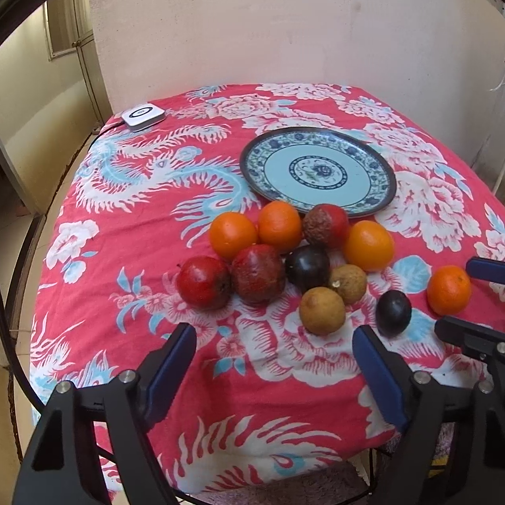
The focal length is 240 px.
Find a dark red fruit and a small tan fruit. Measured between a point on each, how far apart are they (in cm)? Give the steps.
Dark red fruit: pixel (204, 281), depth: about 12.4 cm
Small tan fruit: pixel (321, 310), depth: about 12.2 cm
Difference across the image: about 6.3 cm
Depth difference = 12.4 - 12.2 = 0.2 cm
Straight-line distance = sqrt(difference across the image^2 + depth difference^2) = sqrt(6.3^2 + 0.2^2) = 6.3 cm
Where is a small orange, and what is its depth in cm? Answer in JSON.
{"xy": [370, 249], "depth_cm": 14.3}
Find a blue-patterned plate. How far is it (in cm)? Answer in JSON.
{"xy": [306, 167], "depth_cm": 22.2}
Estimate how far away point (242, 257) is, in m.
0.132
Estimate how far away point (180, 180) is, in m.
0.215
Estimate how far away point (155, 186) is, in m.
0.210
